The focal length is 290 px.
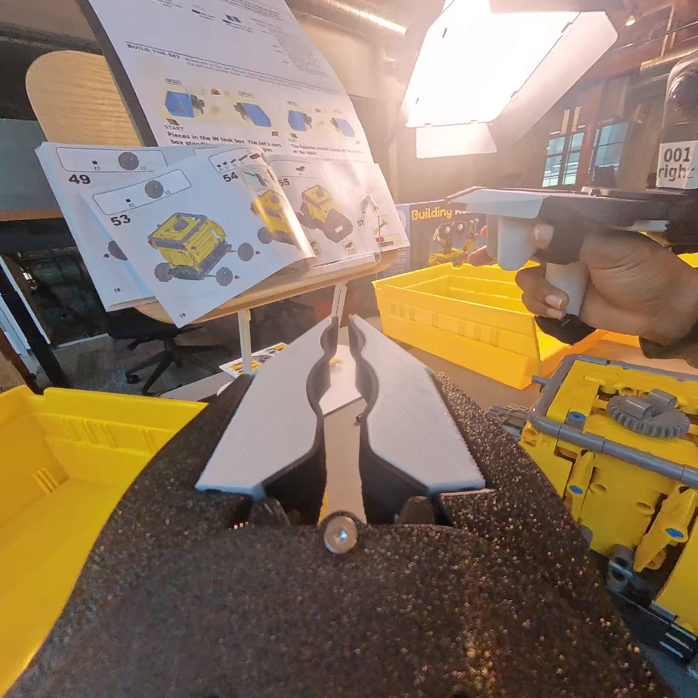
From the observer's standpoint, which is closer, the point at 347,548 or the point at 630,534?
the point at 347,548

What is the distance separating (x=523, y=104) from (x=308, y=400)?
75.7 cm

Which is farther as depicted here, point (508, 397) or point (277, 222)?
point (508, 397)

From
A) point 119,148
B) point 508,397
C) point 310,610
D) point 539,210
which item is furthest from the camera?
point 508,397

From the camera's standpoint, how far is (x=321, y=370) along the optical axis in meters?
0.101

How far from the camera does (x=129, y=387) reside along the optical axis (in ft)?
6.384

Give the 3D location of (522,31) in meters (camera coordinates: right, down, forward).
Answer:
(0.259, -0.472, 0.436)

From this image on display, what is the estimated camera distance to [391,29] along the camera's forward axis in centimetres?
319.1

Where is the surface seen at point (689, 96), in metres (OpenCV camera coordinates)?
(0.225, -0.167, 0.193)

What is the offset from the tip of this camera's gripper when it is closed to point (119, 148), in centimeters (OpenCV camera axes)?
(-18.9, -15.0, 8.8)

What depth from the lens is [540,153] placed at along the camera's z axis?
2.146ft

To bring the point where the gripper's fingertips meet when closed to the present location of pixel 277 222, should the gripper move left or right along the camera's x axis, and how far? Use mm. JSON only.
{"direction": "left", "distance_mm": 66}

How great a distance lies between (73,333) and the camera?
292.7 cm

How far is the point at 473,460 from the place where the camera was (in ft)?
0.228

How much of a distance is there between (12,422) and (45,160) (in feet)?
0.723

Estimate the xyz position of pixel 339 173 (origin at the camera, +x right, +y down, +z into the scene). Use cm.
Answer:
(-1.2, -22.7, 37.8)

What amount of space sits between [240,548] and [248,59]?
0.483m

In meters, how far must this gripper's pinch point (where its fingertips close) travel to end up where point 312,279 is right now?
0.186

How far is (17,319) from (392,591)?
2006mm

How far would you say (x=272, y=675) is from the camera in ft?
0.124

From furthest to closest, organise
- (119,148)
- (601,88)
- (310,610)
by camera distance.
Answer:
(601,88) → (119,148) → (310,610)

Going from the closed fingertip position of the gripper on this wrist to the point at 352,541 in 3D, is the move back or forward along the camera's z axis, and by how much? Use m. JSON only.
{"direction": "back", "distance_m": 0.101}

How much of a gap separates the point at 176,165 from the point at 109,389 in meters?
2.257

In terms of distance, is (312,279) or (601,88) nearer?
(312,279)

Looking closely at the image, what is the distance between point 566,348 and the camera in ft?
1.147

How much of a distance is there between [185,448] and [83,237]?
0.803ft

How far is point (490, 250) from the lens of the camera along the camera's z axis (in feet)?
0.912
